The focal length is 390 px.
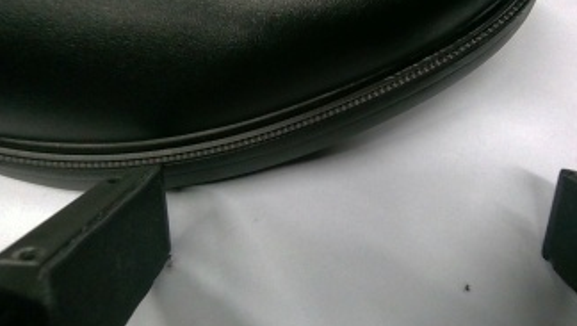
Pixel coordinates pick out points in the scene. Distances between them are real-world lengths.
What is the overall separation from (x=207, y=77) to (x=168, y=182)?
0.032 meters

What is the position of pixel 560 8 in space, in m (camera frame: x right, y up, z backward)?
(0.097, 0.055, -0.128)

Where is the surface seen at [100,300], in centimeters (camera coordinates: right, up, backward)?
(-2.9, -2.1, -6.3)

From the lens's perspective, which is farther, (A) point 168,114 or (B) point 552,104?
(B) point 552,104

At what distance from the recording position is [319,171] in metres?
0.109

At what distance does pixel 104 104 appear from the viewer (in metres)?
0.084

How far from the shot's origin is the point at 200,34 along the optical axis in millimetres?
79

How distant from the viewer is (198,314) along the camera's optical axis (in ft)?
0.315

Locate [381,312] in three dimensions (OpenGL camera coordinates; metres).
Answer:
(0.022, -0.036, -0.092)

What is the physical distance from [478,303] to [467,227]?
1.9cm

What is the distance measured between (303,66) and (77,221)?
0.050 meters

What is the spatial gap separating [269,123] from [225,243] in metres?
0.035

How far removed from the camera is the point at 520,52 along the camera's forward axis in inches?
4.78

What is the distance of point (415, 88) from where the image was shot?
89mm

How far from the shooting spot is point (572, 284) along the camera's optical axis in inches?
3.10

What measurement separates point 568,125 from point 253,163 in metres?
0.094

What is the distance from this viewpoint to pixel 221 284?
99 mm

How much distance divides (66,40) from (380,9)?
6.3 centimetres

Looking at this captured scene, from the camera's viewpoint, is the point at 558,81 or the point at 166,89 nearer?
the point at 166,89

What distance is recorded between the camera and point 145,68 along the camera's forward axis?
0.265ft
